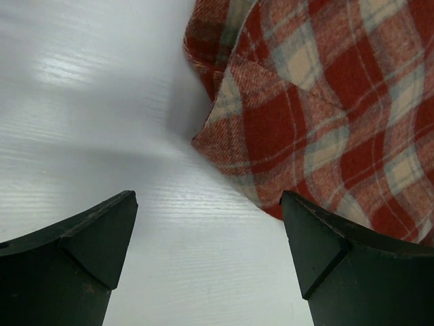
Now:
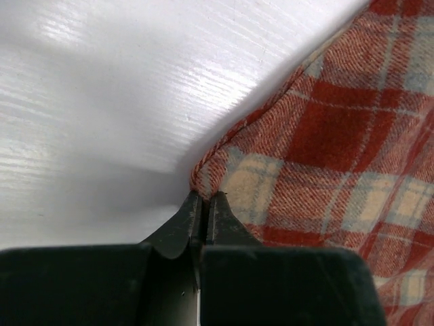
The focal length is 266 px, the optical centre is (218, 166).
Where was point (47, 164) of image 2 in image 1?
[34, 194]
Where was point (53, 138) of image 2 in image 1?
[36, 176]
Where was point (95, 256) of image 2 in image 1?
on the gripper
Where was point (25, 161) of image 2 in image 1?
[19, 193]
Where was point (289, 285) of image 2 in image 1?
on the gripper
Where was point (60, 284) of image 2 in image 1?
on the gripper
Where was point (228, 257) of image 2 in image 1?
on the gripper
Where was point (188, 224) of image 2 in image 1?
on the gripper
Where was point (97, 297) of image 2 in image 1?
on the gripper
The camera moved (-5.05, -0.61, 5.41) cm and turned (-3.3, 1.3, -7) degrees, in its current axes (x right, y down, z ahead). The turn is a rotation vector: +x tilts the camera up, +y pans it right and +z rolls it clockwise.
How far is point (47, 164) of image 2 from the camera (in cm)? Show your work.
In image 1: (34, 194)
Lens distortion: small
Corrected for the turn = (34, 194) rotated by (3.3, -1.3, 7) degrees = (24, 156)
Parallax in x = 24 - 47 = -23 px
Pixels from centre = 24 - 218 = -194 px
Depth = (focal length * move right - pixels from centre * move ahead) / parallax = (266 * (-5.05) - (-194) * 5.41) / (-23) = (-1343.3 - (-1049.54)) / (-23) = -293.76 / (-23) = 12.8 cm
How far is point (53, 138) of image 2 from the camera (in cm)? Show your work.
In image 1: (36, 176)
Lens distortion: small
Corrected for the turn = (36, 176) rotated by (3.3, -1.3, 7) degrees = (28, 138)
Parallax in x = 28 - 53 = -25 px
Pixels from centre = 28 - 218 = -190 px
Depth = (focal length * move right - pixels from centre * move ahead) / parallax = (266 * (-5.05) - (-190) * 5.41) / (-25) = (-1343.3 - (-1027.9)) / (-25) = -315.4 / (-25) = 12.6 cm
